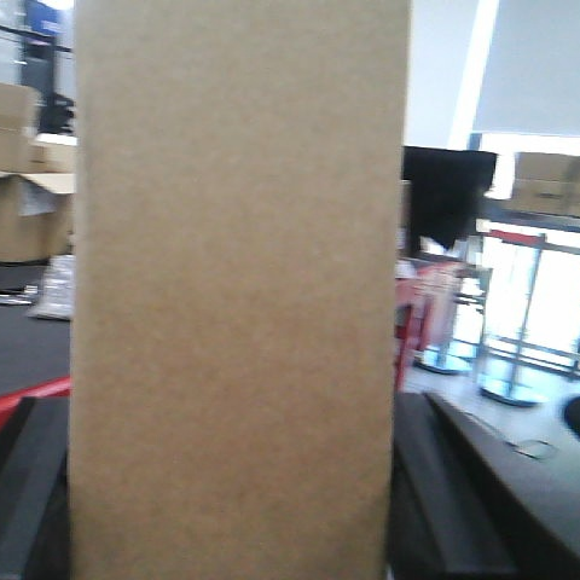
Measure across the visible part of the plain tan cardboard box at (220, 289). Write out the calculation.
Real size ~ 4.9 cm
Edge pixels: (77, 287), (393, 292)
Size in the image = sqrt((393 - 77)**2 + (292 - 287)**2) = 316 px
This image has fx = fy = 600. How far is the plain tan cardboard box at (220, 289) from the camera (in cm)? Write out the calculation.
Distance from the camera = focal length * real size / size in the image = 600 * 4.9 / 316 = 9.3 cm
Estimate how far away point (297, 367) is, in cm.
9.0
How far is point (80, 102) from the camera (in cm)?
9.4
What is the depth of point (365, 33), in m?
0.09
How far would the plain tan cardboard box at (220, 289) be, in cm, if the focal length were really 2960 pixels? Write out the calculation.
Distance from the camera = focal length * real size / size in the image = 2960 * 4.9 / 316 = 45.9 cm
